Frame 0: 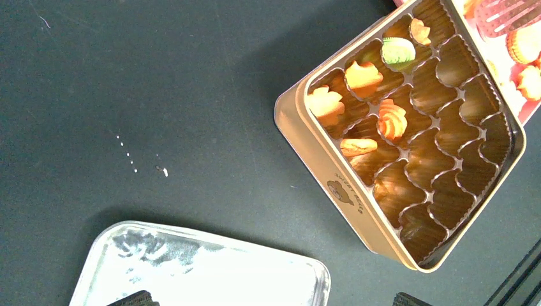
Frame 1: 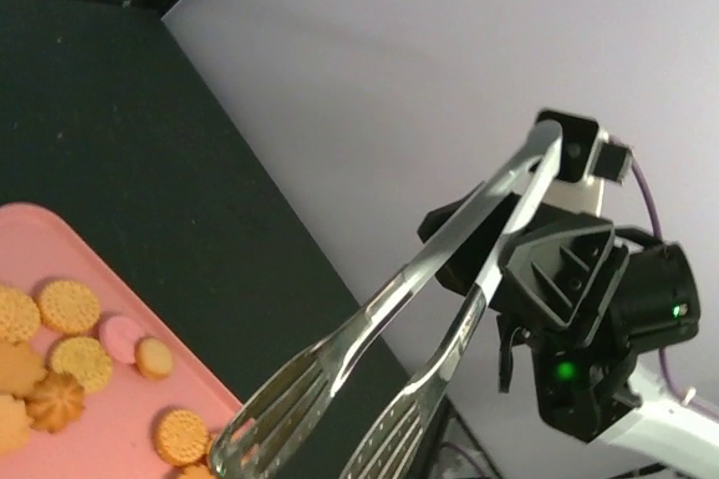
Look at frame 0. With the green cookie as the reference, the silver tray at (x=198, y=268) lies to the left in the picture.
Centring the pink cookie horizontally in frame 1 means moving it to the right.
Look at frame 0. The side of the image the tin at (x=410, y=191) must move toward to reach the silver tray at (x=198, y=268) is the left.
